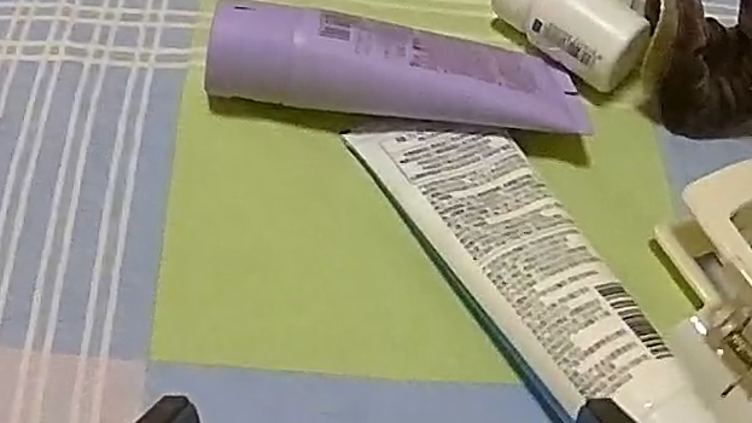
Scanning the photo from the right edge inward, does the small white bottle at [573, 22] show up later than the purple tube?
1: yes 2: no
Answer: 2
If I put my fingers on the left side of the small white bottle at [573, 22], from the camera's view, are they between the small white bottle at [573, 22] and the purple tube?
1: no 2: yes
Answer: 2
